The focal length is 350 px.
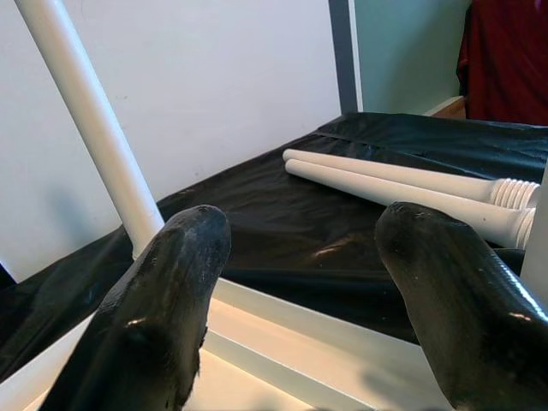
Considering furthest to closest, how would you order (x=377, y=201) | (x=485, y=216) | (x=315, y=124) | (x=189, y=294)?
(x=315, y=124) → (x=377, y=201) → (x=485, y=216) → (x=189, y=294)

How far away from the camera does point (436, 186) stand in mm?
416

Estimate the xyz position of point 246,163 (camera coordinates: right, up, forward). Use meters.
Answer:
(-0.068, 0.089, 0.739)

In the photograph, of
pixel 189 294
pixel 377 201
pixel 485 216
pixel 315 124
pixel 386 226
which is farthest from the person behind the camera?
pixel 315 124

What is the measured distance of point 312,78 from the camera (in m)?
0.86

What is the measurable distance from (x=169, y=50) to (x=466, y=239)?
63.1 centimetres

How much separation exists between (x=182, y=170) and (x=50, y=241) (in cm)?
23.8

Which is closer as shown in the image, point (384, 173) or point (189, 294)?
point (189, 294)

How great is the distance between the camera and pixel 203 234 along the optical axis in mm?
82

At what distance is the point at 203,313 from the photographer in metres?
0.08

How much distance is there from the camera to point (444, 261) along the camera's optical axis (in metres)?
0.07

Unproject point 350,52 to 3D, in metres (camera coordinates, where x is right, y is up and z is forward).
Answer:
(0.199, 0.419, 0.938)

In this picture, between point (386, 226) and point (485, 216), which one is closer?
point (386, 226)

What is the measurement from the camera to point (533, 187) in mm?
324

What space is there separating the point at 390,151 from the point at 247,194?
28.2 centimetres

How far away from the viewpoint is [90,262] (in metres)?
0.49

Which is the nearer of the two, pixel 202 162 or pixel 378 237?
pixel 378 237

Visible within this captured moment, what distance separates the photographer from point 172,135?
2.007ft

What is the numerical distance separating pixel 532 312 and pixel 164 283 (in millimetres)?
62

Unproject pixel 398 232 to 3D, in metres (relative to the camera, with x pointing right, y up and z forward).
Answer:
(0.031, -0.007, 0.088)

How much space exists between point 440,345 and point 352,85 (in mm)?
980

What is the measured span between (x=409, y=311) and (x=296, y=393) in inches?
6.24

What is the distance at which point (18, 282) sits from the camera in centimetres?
47.2
